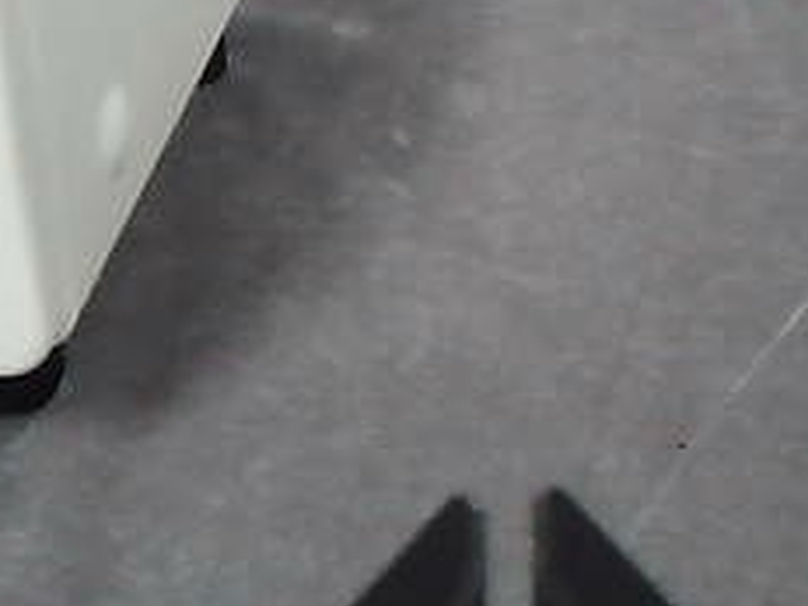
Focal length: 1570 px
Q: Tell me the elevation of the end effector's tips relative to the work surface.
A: 12.5 cm
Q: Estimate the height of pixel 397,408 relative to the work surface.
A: 0.0 cm
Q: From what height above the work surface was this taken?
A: 21.5 cm
